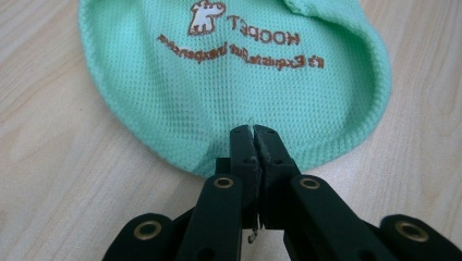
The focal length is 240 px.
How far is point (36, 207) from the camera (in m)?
0.102
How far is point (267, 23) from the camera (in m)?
0.128
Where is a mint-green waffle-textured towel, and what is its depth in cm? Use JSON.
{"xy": [206, 66], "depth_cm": 10.9}
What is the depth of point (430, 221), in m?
0.113
